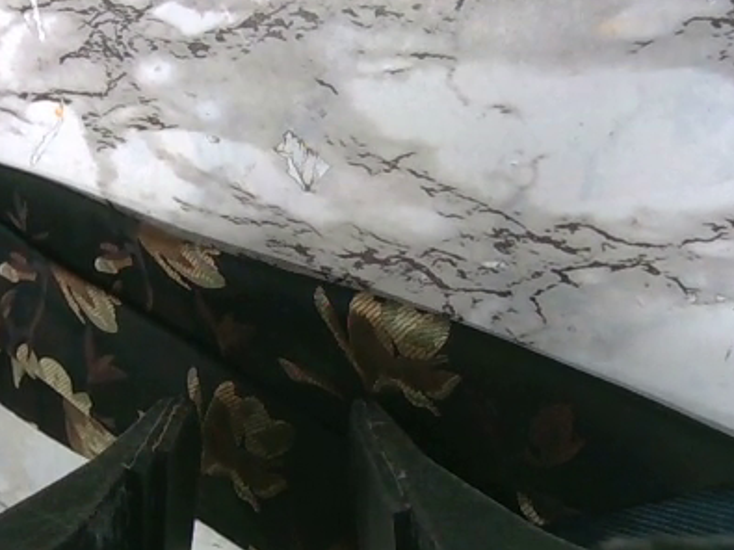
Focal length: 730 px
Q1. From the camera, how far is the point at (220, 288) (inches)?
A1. 6.1 in

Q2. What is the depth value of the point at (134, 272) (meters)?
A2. 0.163 m

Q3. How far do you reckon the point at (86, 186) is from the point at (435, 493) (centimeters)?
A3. 11.9 cm

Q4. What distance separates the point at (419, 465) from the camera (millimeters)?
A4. 103 mm

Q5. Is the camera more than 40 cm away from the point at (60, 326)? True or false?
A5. False

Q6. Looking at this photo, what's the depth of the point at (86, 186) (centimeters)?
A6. 17.0 cm

